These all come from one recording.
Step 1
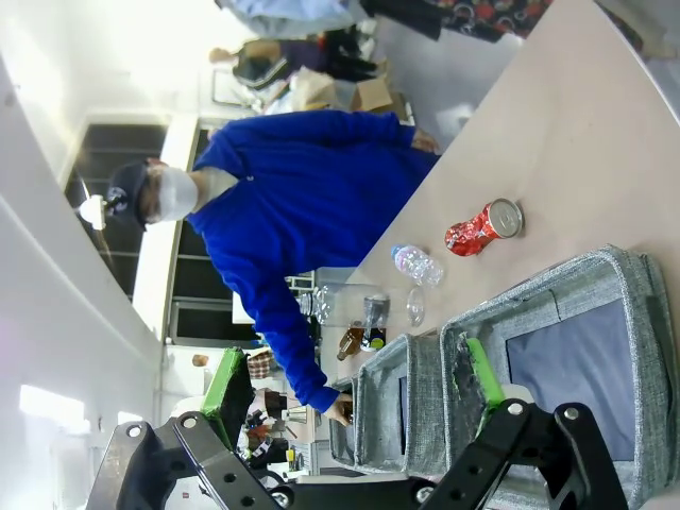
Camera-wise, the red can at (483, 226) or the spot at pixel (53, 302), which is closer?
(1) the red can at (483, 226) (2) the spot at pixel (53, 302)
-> (1)
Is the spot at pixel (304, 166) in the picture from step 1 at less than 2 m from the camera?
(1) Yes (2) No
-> (1)
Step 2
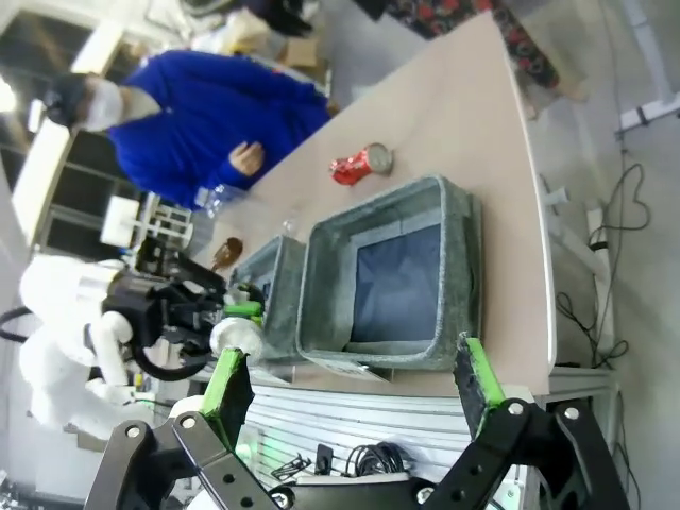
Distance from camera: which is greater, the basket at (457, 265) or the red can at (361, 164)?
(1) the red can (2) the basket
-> (1)
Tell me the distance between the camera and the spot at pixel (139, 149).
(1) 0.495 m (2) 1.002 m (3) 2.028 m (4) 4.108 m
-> (2)
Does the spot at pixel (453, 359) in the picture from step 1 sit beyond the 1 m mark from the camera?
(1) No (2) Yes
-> (1)
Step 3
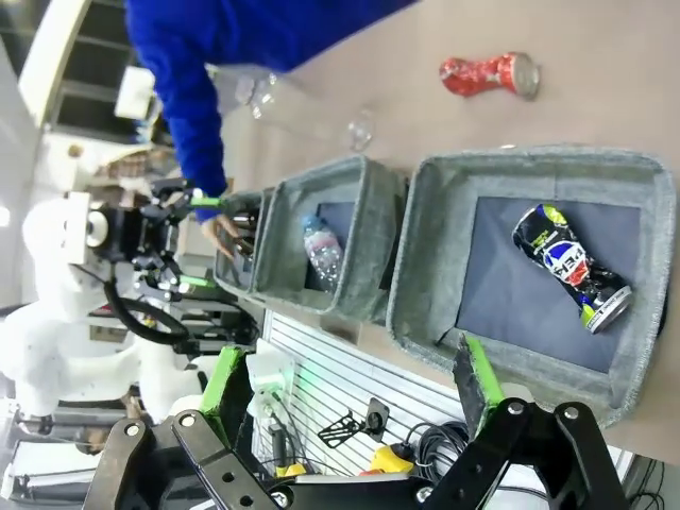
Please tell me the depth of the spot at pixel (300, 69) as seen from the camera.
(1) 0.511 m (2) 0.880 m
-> (2)
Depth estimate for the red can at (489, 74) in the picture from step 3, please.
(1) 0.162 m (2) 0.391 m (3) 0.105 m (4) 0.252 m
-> (2)
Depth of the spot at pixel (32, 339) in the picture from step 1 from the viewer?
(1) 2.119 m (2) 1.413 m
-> (1)
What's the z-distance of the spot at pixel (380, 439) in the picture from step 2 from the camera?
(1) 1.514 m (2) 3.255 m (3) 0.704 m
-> (3)
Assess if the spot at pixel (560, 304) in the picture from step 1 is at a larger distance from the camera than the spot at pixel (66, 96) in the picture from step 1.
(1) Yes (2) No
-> (2)
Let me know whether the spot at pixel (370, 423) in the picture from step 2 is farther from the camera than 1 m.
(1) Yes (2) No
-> (2)
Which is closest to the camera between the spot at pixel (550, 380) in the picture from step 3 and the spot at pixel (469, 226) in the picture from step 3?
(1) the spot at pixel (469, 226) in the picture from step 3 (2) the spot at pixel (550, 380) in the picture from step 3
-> (2)
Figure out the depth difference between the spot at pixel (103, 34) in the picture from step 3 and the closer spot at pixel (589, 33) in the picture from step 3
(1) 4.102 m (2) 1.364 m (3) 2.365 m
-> (1)
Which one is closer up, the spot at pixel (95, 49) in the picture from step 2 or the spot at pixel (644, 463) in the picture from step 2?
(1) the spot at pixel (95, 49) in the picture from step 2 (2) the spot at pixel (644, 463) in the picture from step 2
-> (2)
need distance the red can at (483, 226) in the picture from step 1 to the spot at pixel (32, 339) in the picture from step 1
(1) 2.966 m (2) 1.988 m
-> (1)
